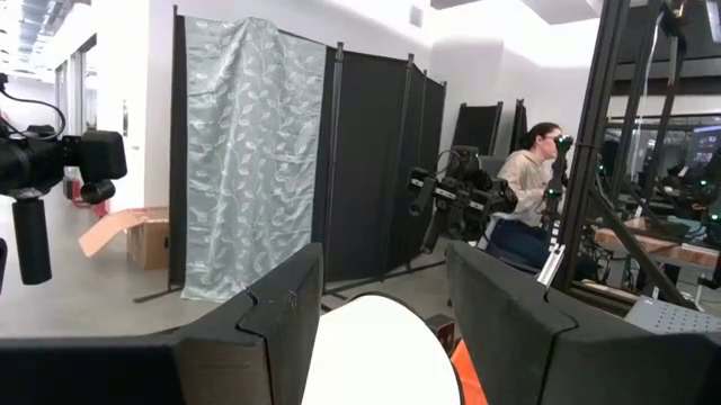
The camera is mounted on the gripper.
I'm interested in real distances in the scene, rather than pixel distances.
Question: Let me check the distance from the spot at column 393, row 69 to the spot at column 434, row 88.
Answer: That's roughly 0.60 meters.

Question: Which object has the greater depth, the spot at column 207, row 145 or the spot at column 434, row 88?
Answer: the spot at column 434, row 88

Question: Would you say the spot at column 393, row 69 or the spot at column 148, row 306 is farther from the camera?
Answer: The spot at column 393, row 69 is more distant.

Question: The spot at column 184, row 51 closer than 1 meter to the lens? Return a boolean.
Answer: False

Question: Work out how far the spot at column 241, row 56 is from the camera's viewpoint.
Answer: Close to 2.10 meters.

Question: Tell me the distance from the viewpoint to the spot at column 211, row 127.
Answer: Estimated at 2.10 meters.

